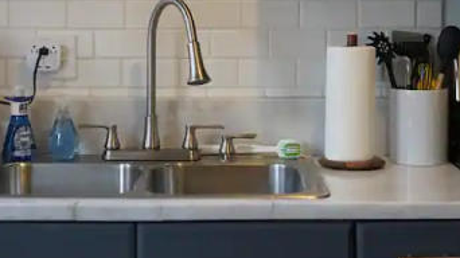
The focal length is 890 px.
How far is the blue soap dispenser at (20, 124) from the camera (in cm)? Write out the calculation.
Opposite edges: (18, 94), (18, 162)
Real size ≈ 18.9 cm
Size in pixels = 162 - 94 = 68 px
Distance = focal length × real size / size in pixels = 890 × 18.9 / 68 = 247.4 cm
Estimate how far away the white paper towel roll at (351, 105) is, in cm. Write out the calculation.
Opposite edges: (351, 46), (350, 163)
Real size ≈ 31.6 cm
Size in pixels = √((351 - 350)² + (163 - 46)²) = 117 px
Distance = focal length × real size / size in pixels = 890 × 31.6 / 117 = 240.4 cm
